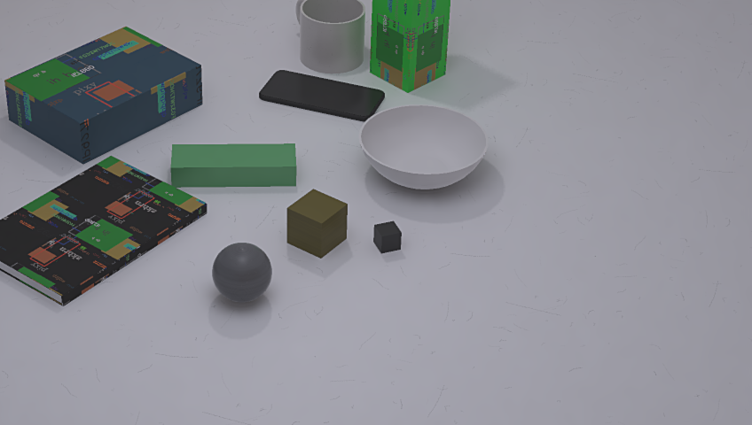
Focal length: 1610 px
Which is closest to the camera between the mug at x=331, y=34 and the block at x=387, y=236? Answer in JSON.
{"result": "block"}
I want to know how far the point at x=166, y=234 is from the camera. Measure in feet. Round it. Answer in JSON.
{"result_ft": 6}
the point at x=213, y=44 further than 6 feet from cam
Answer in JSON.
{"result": true}
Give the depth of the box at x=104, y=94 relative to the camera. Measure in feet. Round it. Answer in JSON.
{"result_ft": 7}
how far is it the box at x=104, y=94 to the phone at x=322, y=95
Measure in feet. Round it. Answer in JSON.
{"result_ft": 1}
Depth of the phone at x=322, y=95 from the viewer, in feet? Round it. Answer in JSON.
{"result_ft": 7}
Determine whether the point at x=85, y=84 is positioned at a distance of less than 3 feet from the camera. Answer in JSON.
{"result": false}
